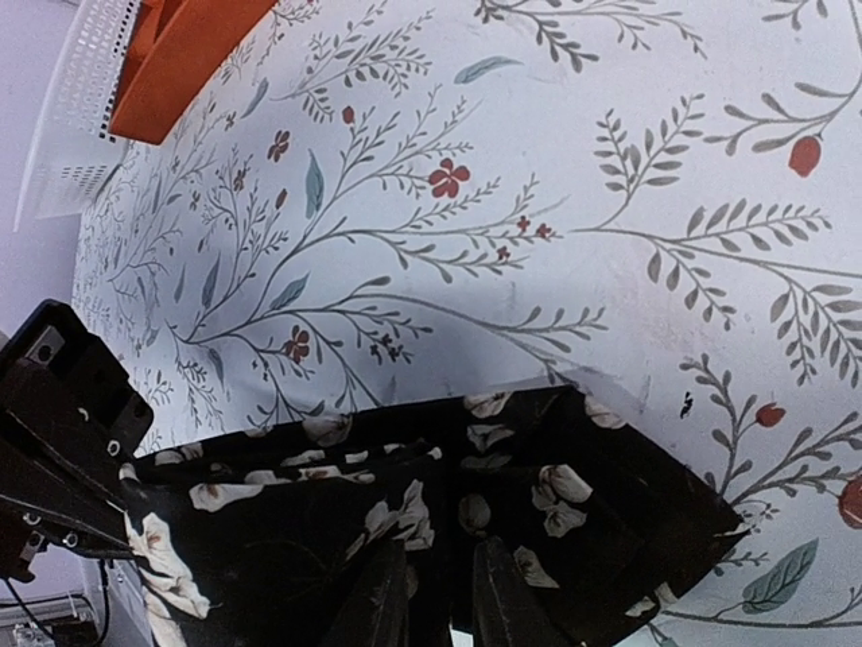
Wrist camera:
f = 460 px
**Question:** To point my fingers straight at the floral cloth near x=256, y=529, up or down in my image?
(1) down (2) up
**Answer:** 2

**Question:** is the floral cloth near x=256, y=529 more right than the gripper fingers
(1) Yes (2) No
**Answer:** 2

